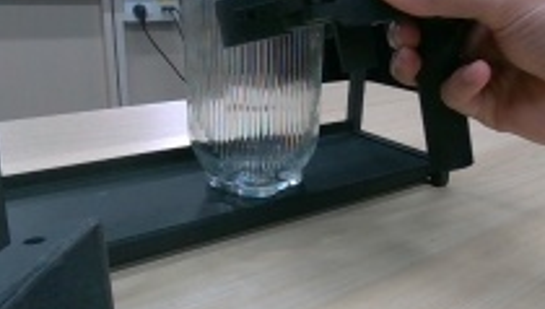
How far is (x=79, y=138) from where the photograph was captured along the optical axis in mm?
497

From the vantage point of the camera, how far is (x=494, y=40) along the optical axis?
0.885ft

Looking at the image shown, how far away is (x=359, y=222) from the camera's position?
346 mm

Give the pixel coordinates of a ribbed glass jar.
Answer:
[250,94]

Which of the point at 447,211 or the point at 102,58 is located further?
the point at 102,58

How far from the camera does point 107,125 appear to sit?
53.3 cm

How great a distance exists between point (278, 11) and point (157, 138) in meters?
0.263

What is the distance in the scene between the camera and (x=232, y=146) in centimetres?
31.8

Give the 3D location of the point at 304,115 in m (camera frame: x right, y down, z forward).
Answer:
(0.019, -0.022, 0.326)

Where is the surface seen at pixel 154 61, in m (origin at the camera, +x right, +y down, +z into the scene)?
(-0.365, -0.291, 1.857)

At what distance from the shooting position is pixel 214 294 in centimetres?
26.7

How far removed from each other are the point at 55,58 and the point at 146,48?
27.0cm

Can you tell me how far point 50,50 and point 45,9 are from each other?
111 millimetres

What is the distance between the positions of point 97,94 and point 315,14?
1.633 m

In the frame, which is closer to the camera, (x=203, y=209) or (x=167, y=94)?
(x=203, y=209)

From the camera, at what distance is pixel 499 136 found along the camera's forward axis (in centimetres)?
53.6

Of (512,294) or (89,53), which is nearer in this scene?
(512,294)

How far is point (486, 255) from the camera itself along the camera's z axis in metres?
0.305
